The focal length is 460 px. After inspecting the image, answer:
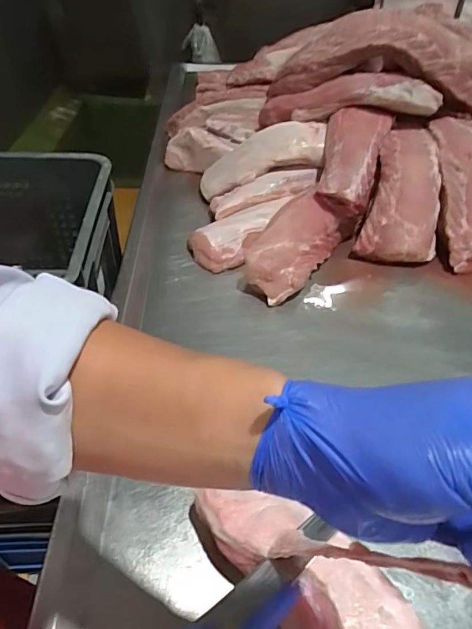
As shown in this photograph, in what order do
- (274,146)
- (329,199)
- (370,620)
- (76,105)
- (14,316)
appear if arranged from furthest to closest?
(76,105), (274,146), (329,199), (370,620), (14,316)

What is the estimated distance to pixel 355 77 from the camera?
40.02 inches

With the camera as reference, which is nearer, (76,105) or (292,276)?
(292,276)

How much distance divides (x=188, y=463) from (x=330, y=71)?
1.004 m

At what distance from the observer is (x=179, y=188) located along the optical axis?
114.1cm

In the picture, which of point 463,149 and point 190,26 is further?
point 190,26

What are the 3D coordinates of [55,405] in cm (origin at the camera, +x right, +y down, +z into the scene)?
(-8.2, 4.2, 20.6)

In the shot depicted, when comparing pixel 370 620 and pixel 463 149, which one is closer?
pixel 370 620

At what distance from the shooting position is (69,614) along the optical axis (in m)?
0.433

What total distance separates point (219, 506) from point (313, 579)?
114 mm

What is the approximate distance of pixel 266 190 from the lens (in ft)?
3.257

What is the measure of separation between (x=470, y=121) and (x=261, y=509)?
98.4 centimetres

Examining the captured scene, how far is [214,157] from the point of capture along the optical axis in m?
1.137

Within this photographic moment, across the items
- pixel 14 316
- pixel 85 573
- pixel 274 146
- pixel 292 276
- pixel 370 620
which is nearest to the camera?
pixel 14 316

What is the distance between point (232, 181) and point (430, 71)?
0.482 m

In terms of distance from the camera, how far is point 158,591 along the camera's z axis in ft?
1.515

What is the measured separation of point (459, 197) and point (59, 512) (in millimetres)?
900

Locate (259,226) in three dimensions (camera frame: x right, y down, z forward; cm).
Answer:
(4.4, -16.9, 90.2)

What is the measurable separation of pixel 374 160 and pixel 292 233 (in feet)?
0.784

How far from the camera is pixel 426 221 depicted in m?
0.902

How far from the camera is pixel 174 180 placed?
1163mm

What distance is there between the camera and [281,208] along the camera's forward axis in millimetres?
931

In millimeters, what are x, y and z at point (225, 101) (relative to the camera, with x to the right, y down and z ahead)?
(-28, -536, 1187)
